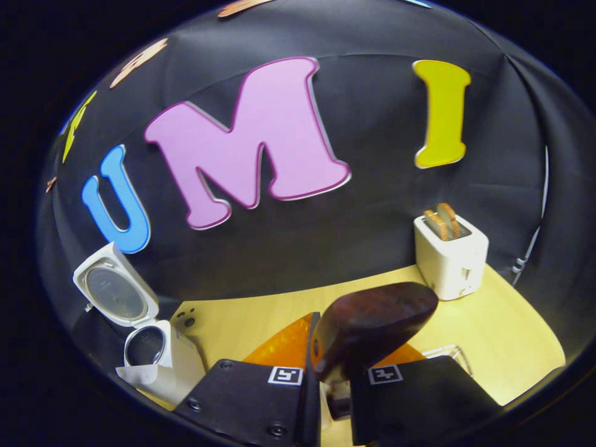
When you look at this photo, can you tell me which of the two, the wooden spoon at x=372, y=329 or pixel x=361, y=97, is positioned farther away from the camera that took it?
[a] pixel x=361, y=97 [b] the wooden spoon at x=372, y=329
[a]
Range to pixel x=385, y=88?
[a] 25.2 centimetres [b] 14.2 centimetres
[a]
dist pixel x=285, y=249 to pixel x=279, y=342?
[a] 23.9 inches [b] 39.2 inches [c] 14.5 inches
[c]
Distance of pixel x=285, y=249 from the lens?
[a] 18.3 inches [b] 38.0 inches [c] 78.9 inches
[a]
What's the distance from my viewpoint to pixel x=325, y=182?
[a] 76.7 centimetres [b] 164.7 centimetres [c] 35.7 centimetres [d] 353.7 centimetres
[c]
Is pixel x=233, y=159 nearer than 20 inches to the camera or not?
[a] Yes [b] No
[a]
